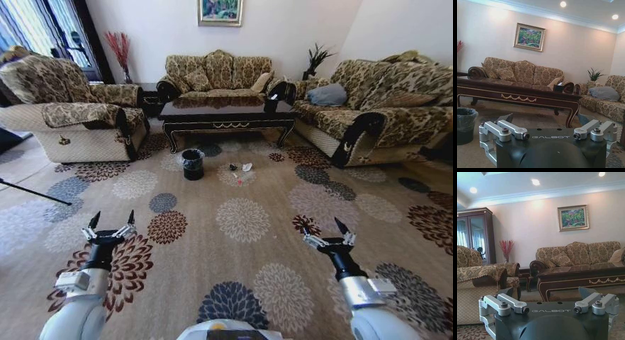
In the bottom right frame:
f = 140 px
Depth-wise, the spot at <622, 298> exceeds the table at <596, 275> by 1.1 feet.
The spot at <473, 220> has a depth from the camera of 11.5 feet.
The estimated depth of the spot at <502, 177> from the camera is 10.0 feet.
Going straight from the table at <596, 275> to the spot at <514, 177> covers 8.9 feet.
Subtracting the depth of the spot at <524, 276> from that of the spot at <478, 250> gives 1.7 feet.
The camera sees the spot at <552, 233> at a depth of 12.5 feet.
